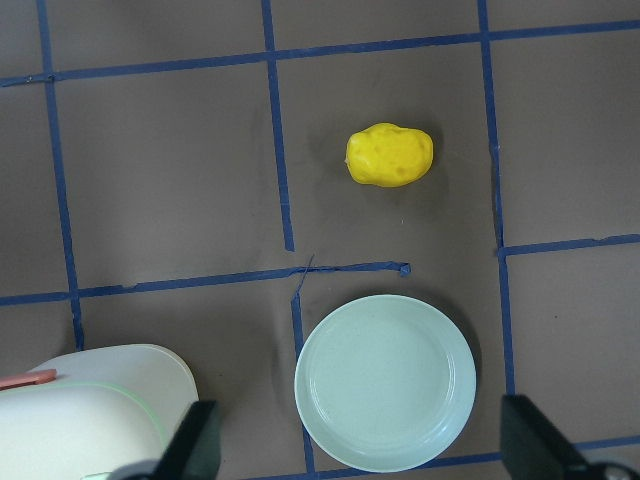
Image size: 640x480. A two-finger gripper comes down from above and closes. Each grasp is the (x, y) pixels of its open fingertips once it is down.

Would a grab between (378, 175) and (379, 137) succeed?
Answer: No

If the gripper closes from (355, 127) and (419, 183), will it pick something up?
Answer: Yes

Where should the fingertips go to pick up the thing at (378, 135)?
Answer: [[386, 197], [388, 116]]

